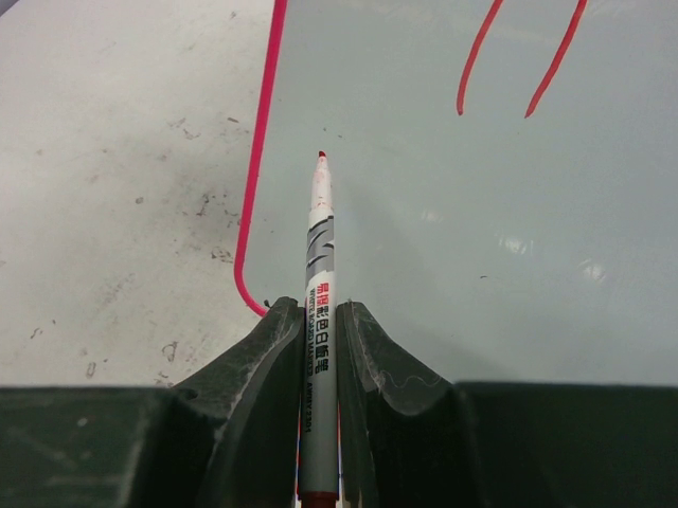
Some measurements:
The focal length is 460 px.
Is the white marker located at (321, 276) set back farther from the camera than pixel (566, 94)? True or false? false
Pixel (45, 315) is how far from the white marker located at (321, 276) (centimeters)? Best guess: 29.9 cm.
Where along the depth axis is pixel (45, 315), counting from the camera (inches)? Somewhere near 13.6 in.
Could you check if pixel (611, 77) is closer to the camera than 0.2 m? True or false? true
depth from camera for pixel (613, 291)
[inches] 7.3 in, roughly.
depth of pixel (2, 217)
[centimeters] Estimated at 39.9 cm.
